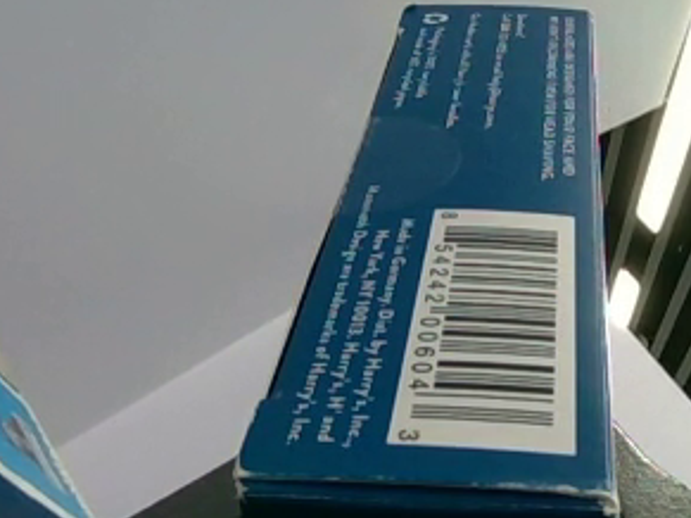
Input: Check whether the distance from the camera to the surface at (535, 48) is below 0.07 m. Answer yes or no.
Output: no
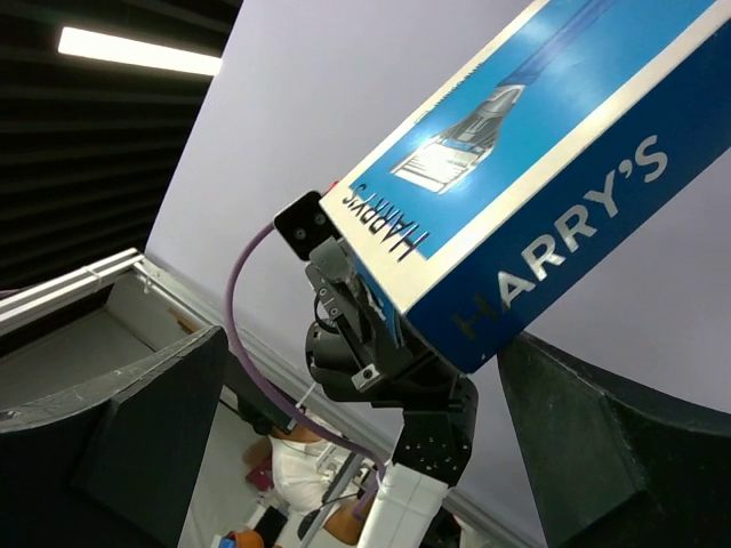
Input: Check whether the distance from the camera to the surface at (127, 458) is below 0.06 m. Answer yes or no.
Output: no
